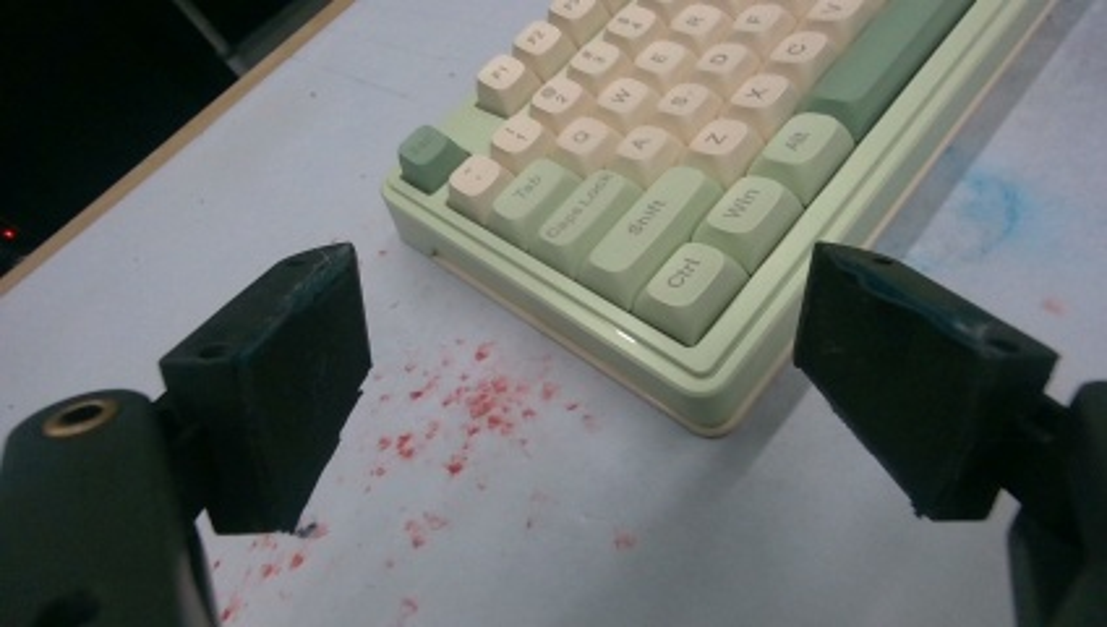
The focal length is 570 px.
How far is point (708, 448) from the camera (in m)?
0.136
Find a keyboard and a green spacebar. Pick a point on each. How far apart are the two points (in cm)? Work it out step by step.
Keyboard: at (682, 137), depth ≈ 15.8 cm
Green spacebar: at (855, 92), depth ≈ 14.3 cm
Gap across the image ≈ 4.1 cm
Depth gap = 15.8 - 14.3 = 1.5 cm
Total distance = √(gap across the image² + depth gap²) = √(4.1² + 1.5²) = 4.4 cm
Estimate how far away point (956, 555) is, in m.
0.107
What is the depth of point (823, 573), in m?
0.113
